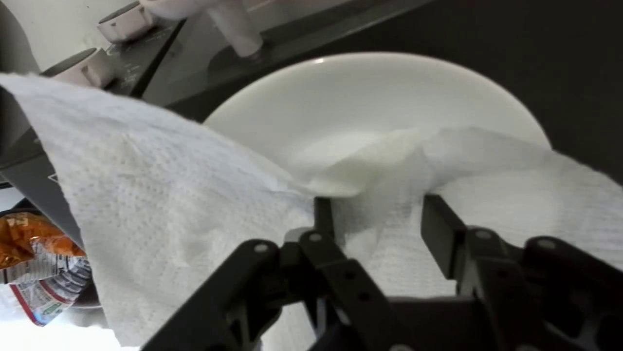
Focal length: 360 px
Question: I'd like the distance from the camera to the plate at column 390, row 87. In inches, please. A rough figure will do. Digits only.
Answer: 5

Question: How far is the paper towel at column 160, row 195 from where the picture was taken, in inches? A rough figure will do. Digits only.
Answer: 6

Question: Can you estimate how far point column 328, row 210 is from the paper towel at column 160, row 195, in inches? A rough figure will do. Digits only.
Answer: 3

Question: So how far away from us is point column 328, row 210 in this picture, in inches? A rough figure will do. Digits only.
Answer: 6

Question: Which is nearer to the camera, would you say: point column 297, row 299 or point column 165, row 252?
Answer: point column 297, row 299

